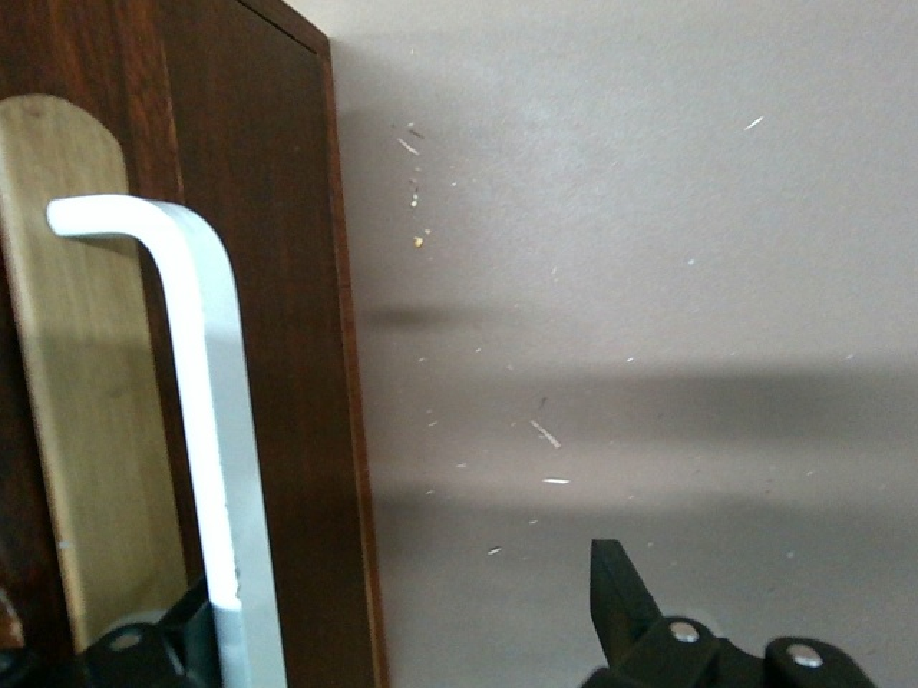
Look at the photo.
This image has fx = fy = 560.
You're looking through the wrist camera. How would you move to aim straight at the white handle?
4.3 centimeters to the left, 8.6 centimeters up
